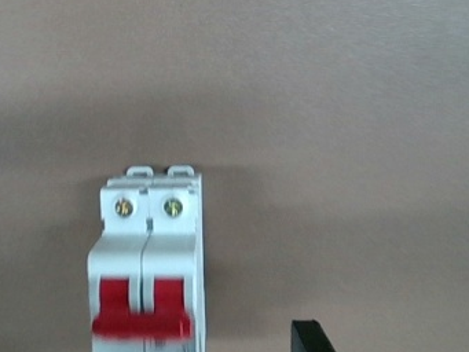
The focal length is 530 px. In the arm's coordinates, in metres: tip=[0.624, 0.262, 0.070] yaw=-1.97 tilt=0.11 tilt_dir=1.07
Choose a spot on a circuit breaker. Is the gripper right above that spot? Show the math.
Circuit breaker: at (149, 294)
Going straight down, the gripper lands at: (138, 321)
Error right in the picture ≈ 0.004 m
Error up in the picture ≈ 0.007 m
Picture right, in the arm's axes = (cos(yaw), sin(yaw)) = (cos(-1.97), sin(-1.97)) = (-0.389, -0.921)
Picture up, in the arm's axes = (-sin(yaw), cos(yaw)) = (0.921, -0.389)
Move = error right · picture right + error up · picture up = 0.004 · (-0.389, -0.921) + 0.007 · (0.921, -0.389) = (0.005, -0.006) m
Goal = tip + move = (0.624, 0.262) + (0.005, -0.006) = (0.629, 0.256) m
Length of the move = √(0.005² + (-0.006)²) = 0.008 m
Lined up (within 0.02 m)? 0.008 < 0.02, so yes
